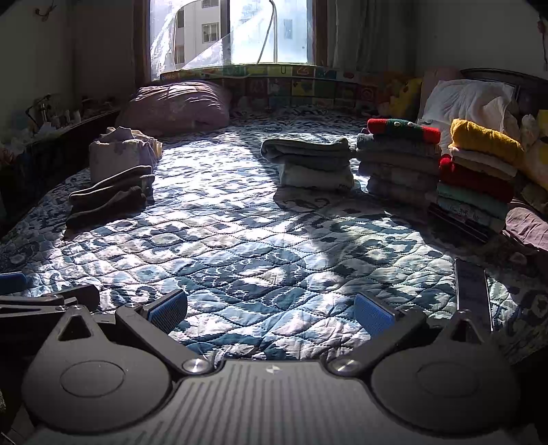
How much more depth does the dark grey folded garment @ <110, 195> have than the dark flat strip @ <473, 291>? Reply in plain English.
About 24.4cm.
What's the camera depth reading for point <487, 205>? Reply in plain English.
Close to 39.2cm.
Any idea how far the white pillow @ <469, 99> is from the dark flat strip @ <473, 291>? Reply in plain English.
That's roughly 83.0cm.
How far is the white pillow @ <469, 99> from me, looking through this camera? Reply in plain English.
It's roughly 67.2cm from the lens.
